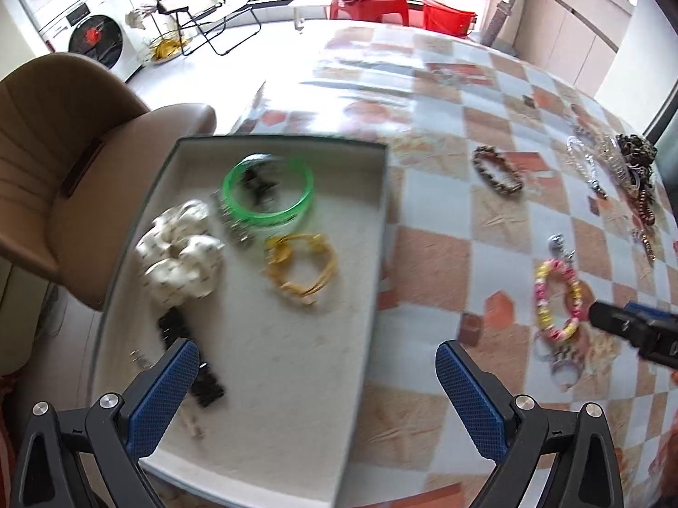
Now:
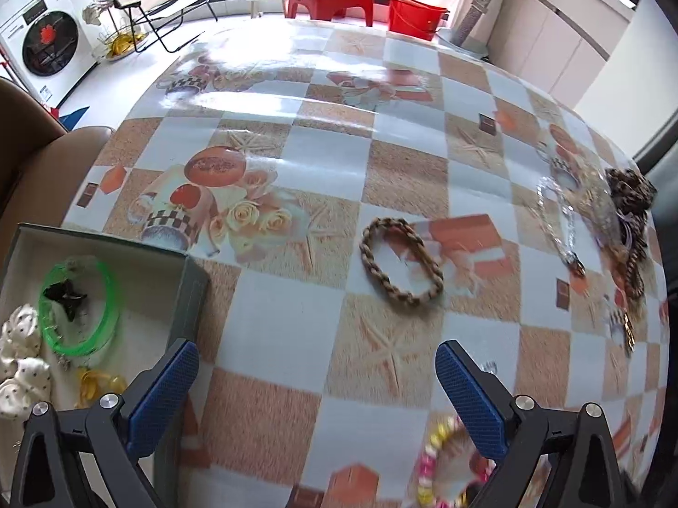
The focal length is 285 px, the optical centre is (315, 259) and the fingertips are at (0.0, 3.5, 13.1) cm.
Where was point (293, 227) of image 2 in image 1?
[431, 148]
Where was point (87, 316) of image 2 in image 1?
[273, 201]
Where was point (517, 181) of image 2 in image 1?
[553, 137]
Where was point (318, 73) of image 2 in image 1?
[416, 63]
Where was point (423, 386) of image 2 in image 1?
[525, 240]
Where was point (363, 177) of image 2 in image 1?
[463, 126]
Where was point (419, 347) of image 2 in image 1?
[517, 217]
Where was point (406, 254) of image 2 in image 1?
[498, 167]
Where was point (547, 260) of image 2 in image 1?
[580, 184]
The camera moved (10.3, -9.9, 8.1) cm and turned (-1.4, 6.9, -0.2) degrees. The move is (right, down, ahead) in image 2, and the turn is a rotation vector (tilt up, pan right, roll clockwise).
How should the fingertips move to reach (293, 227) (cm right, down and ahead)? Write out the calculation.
Same point in image 1: (431, 148)
Lens distortion: too large to triangulate
Depth by eye: about 18.7 cm
Right of the camera = (x - centre x) * depth / focal length = (293 - 315) * 18.7 / 285 = -1.4 cm
Down from the camera = (y - centre y) * depth / focal length = (227 - 259) * 18.7 / 285 = -2.1 cm
Offset = (right, down, depth) - fingertips = (-1.4, -2.1, 18.7) - (0.0, 3.5, 13.1) = (-1.4, -5.6, 5.6) cm
Would the fingertips close on that exact spot? no
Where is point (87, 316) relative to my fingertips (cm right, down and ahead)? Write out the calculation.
Same point in image 1: (273, 201)
Lens distortion: too large to triangulate
Depth by eye: about 15.6 cm
Right of the camera: about -16.8 cm
Down from the camera: about 4.2 cm
Offset = (right, down, depth) - fingertips = (-16.8, 4.2, 15.6) - (0.0, 3.5, 13.1) = (-16.8, 0.7, 2.5) cm
Would the fingertips close on that exact spot? no
